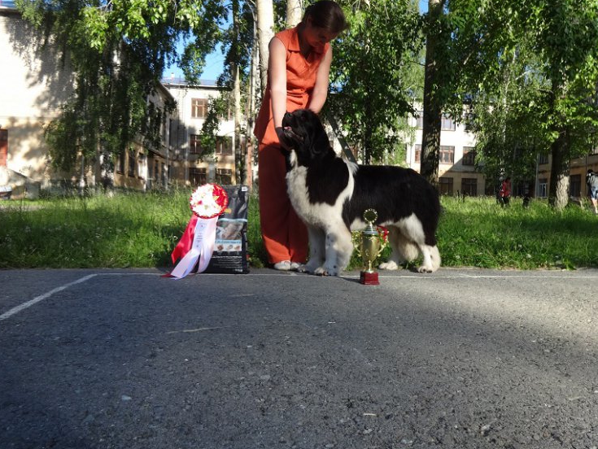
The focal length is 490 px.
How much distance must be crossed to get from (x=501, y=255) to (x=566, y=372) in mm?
3869

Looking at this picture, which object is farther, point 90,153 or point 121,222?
point 90,153

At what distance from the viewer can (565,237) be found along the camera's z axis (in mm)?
6759

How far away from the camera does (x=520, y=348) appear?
2406 mm

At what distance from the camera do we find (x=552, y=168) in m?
18.4

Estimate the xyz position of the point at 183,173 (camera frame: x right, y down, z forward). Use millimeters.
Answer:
(-12664, -5576, 54422)

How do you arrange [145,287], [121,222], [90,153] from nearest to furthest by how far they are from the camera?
[145,287], [121,222], [90,153]

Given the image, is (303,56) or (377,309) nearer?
(377,309)

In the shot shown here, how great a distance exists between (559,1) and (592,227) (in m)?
3.97

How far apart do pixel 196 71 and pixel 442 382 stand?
67.4 ft

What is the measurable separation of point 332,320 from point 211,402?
1252 mm

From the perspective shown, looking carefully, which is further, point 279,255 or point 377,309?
point 279,255

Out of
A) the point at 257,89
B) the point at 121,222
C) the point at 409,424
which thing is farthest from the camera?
the point at 257,89

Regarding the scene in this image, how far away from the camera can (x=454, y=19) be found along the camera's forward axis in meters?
8.75

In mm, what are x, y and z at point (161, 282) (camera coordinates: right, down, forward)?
(-1104, 467, 3986)

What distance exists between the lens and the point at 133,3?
380 inches

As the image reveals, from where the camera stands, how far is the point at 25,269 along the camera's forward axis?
188 inches

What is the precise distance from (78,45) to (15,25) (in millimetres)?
12880

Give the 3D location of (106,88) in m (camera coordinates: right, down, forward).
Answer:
(-8.06, -5.70, 20.80)

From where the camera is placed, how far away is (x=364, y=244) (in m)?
4.27

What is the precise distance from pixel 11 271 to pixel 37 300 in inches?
66.0

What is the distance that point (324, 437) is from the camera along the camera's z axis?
1496mm

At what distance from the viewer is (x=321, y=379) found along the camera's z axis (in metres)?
1.95
